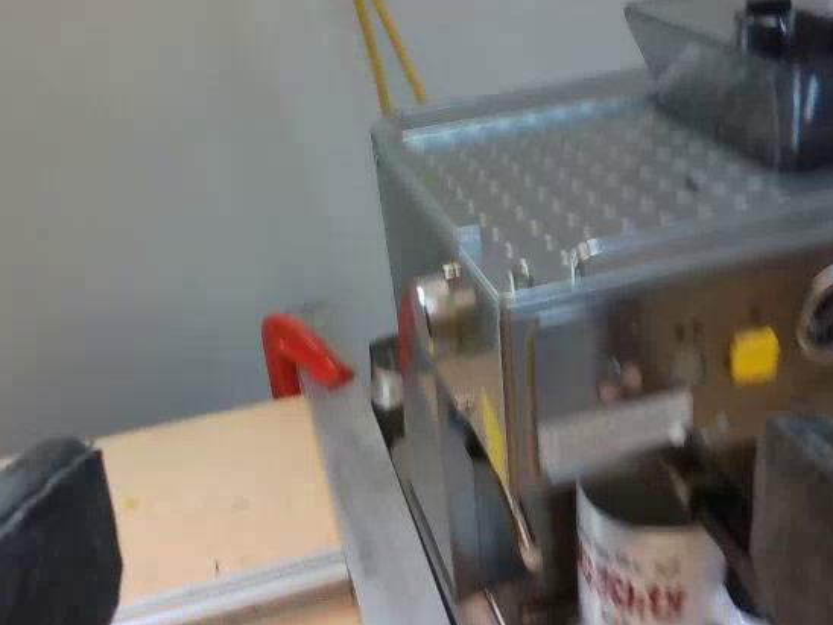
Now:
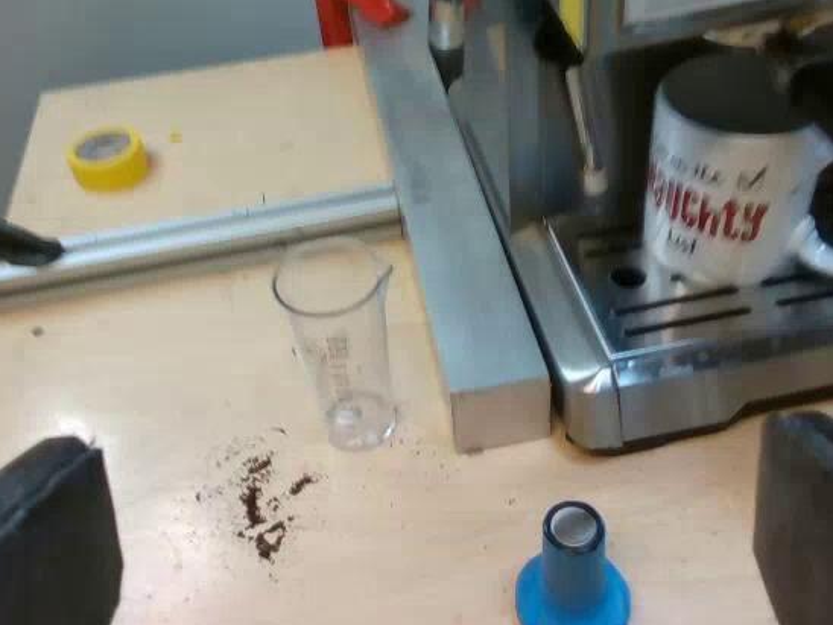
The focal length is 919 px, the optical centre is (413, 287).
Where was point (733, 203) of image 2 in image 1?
[655, 588]
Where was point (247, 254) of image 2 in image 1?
out of view
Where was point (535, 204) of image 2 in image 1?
[477, 575]
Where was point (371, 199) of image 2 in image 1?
[322, 568]
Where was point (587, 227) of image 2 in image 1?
[526, 598]
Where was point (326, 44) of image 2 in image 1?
[275, 395]
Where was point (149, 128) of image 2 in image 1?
hidden
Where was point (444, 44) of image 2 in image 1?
[385, 401]
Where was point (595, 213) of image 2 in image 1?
[533, 584]
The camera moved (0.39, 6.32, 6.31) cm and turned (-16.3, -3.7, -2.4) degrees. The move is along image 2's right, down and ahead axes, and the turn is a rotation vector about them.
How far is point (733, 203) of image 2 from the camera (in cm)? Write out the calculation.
Match in image 1: (655, 588)
Lens distortion: small
Without the rotation = (655, 588) rotated by (16.3, 3.7, 2.4) degrees = (699, 330)
Parallax in y = 330 − 203 = 127 px
Pixels from centre = 330 − 287 = 43 px
Depth = (focal length × move down − pixels from centre × move ahead) ÷ parallax = (919 × 6.32 − 43 × 6.31) ÷ 127 = (5808.08 − 271.33) ÷ 127 = 5536.75 ÷ 127 = 43.6 cm
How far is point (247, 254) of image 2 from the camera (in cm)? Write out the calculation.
Match in image 1: out of view, so can't triangulate
Estimated depth ≈ 61.6 cm
